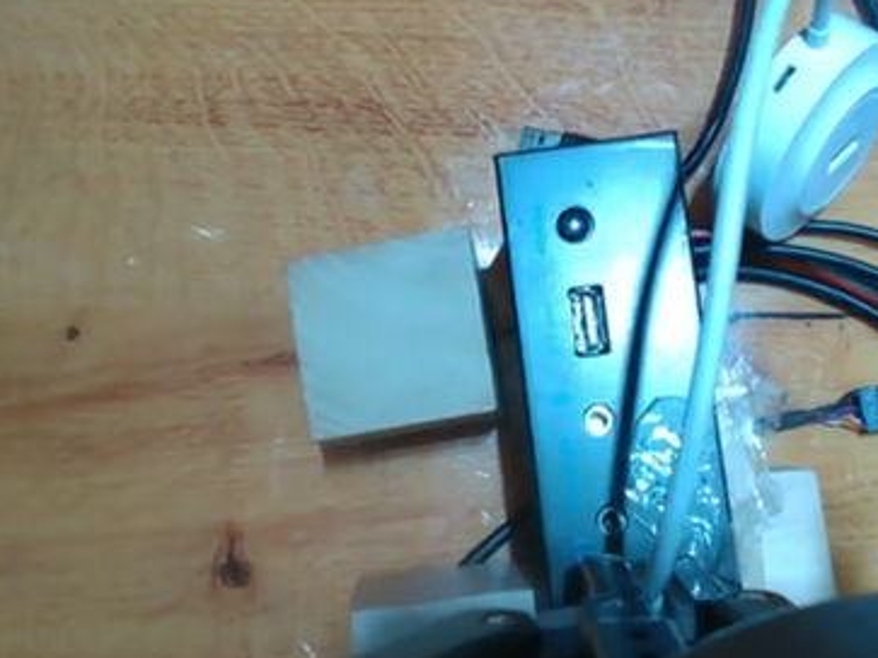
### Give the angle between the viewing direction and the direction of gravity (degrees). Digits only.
8

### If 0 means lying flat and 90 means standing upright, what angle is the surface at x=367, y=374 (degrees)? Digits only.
2

